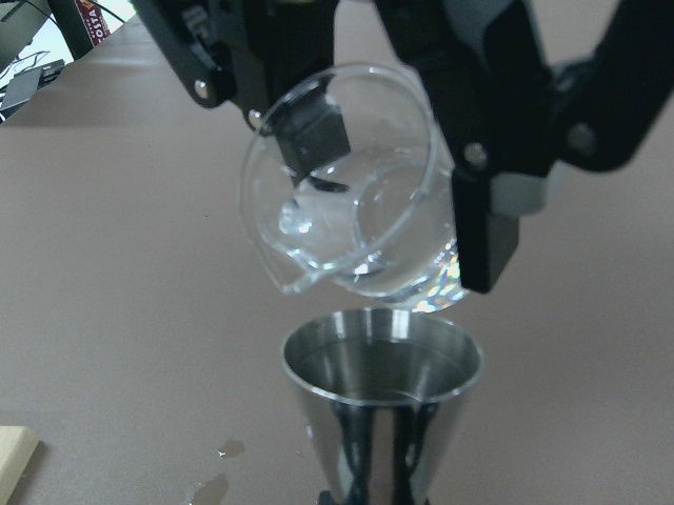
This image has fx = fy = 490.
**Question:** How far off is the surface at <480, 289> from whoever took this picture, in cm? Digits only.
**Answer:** 12.1

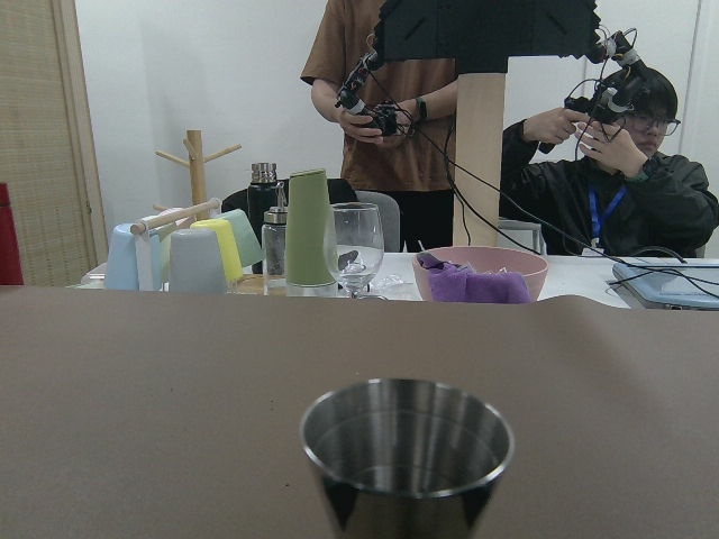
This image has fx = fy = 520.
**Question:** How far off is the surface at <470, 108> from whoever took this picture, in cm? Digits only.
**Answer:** 107.8

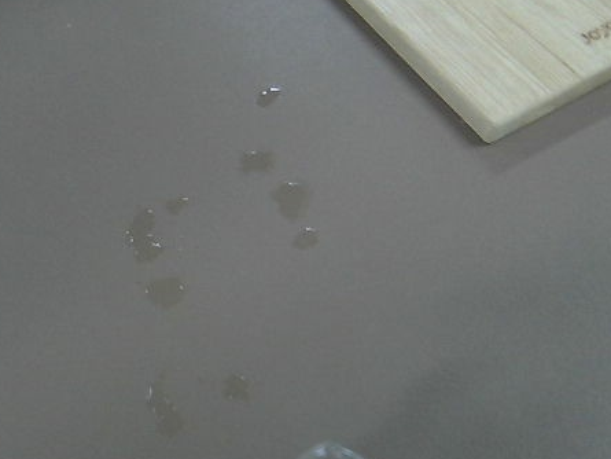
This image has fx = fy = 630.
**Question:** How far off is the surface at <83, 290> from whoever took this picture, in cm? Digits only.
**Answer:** 34.1

